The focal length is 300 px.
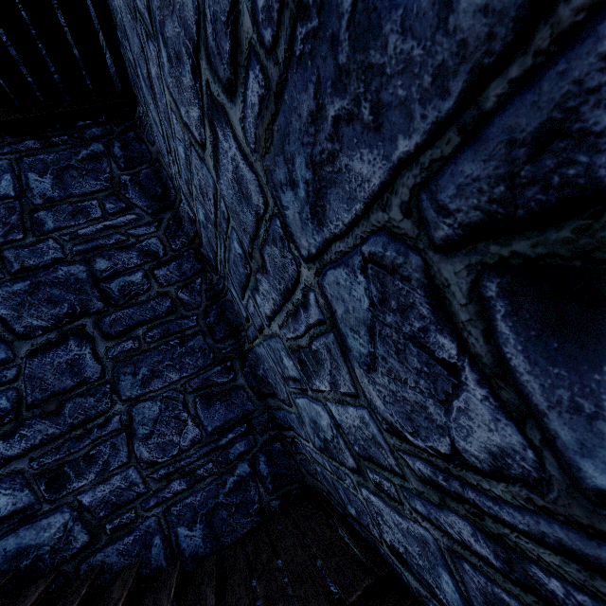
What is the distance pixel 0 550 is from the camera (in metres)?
3.21

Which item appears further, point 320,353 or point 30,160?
point 30,160

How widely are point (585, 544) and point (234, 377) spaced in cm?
391

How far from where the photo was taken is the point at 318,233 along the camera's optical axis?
3.95 ft

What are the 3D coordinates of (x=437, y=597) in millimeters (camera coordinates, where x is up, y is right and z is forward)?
(-1626, 746, 1676)

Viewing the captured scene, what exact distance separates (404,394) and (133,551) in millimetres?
4183

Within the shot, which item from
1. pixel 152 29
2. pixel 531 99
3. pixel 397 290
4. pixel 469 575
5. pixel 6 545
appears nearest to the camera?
pixel 531 99

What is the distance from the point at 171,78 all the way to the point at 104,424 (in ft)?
12.4

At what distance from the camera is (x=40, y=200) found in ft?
13.6

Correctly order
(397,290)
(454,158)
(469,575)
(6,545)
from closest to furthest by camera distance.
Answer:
1. (454,158)
2. (397,290)
3. (469,575)
4. (6,545)

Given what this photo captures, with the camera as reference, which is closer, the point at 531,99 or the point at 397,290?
the point at 531,99

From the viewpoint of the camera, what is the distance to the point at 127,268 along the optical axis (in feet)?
13.9

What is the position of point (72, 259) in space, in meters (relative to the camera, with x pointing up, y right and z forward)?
(0.58, -3.10, 4.07)

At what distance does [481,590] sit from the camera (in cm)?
121

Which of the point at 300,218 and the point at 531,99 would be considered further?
the point at 300,218

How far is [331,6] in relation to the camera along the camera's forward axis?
28.0 inches

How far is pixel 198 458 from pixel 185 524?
2.38ft

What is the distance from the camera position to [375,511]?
2.08 meters

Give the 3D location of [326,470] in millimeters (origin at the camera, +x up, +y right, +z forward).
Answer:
(-1655, 230, 3000)

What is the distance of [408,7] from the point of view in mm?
561

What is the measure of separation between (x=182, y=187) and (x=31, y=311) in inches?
96.2

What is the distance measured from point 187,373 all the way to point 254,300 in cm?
200

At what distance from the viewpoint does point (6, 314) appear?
373cm
